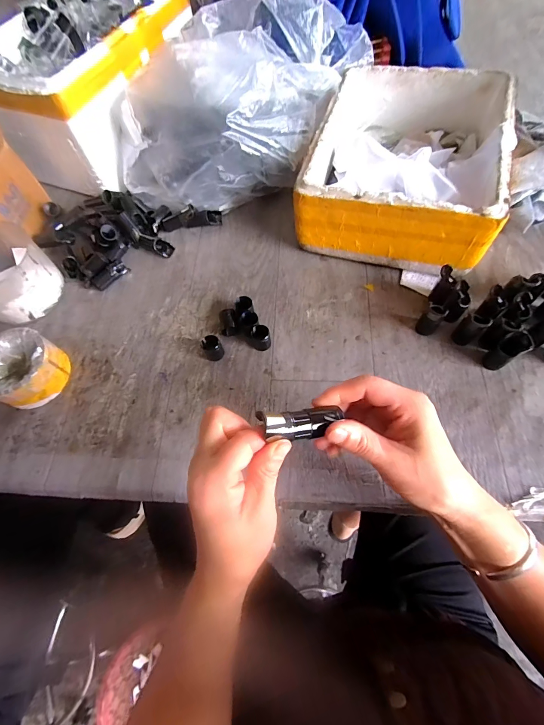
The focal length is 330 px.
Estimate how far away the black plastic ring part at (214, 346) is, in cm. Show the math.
Opposite edges: (212, 334), (212, 361)
Actual span ≈ 3.3 cm
Span in the image = 361 - 334 = 27 px
Depth = focal length × actual span / span in the image = 330 × 3.3 / 27 = 40.3 cm
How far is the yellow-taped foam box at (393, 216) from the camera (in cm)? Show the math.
Opposite edges: (298, 175), (511, 174)
Actual span ≈ 29.6 cm
Span in the image = √((511 - 298)² + (175 - 174)²) = 213 px
Depth = focal length × actual span / span in the image = 330 × 29.6 / 213 = 45.9 cm
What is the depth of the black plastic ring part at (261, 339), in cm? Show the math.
Opposite edges: (260, 324), (260, 351)
Actual span ≈ 3.4 cm
Span in the image = 351 - 324 = 27 px
Depth = focal length × actual span / span in the image = 330 × 3.4 / 27 = 41.6 cm
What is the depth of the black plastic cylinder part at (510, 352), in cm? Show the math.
Opposite edges: (482, 365), (530, 336)
Actual span ≈ 6.2 cm
Span in the image = √((530 - 482)² + (365 - 336)²) = 56 px
Depth = focal length × actual span / span in the image = 330 × 6.2 / 56 = 36.5 cm
